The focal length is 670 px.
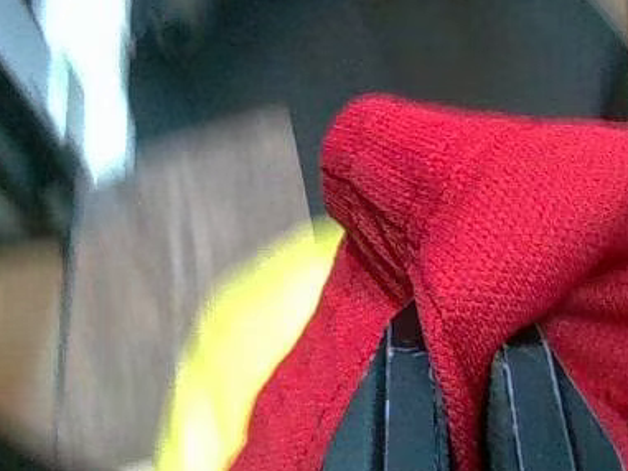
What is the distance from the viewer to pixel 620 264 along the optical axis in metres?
0.10

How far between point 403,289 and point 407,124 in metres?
0.03

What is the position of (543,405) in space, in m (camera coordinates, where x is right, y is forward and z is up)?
(0.027, 0.077, -0.020)

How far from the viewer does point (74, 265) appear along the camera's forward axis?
1007mm

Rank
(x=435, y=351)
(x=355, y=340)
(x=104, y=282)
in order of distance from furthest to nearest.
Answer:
(x=104, y=282) > (x=355, y=340) > (x=435, y=351)

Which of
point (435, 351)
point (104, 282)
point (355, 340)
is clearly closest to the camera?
point (435, 351)

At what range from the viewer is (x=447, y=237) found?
9.0 cm

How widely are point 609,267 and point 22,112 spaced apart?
40.72 inches

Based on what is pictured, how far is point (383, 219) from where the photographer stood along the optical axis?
11.3cm

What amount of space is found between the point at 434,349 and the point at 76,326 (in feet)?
3.03

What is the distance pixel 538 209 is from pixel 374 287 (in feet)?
0.13

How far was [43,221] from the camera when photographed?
105.5 cm

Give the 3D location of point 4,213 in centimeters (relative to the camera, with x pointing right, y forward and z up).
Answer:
(-45.4, 102.8, 3.3)

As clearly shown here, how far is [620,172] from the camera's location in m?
0.09

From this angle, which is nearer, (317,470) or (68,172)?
(317,470)

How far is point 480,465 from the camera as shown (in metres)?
0.08

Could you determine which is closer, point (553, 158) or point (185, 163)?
point (553, 158)

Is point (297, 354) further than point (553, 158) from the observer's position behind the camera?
Yes

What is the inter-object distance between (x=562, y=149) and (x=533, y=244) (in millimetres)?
20

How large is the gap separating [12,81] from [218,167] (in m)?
0.31

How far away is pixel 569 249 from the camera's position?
0.284 ft

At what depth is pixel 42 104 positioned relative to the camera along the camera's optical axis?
42.92 inches

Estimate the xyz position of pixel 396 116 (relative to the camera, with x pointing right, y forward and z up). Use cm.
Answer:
(1.5, 11.9, 2.1)
